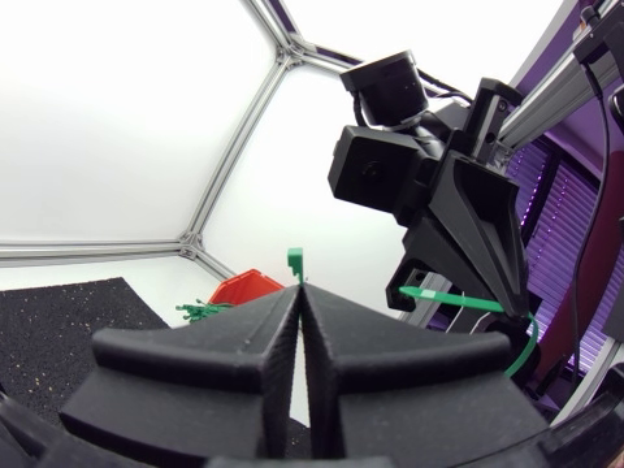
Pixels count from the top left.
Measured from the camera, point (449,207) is 133 mm away.
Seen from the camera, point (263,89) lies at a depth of 864 mm.
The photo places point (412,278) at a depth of 194 mm.
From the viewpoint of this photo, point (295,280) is 873 mm away.
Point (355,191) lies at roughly 180 mm from the camera.
